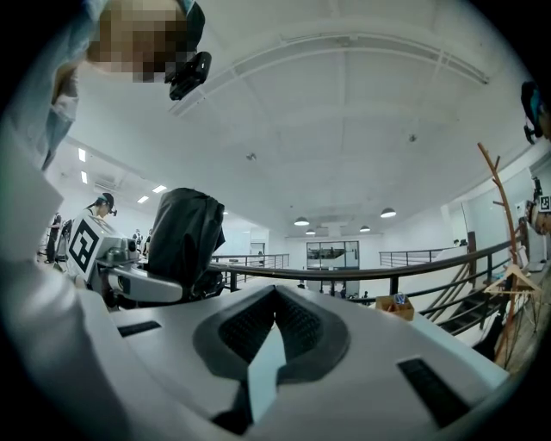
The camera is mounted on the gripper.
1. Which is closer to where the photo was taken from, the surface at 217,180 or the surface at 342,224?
the surface at 217,180
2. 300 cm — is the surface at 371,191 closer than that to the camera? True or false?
false
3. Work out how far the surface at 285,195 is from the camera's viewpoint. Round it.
468 cm
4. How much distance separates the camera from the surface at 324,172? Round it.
346 cm
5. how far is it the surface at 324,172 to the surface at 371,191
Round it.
205 cm
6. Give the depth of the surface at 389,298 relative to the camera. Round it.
64 cm
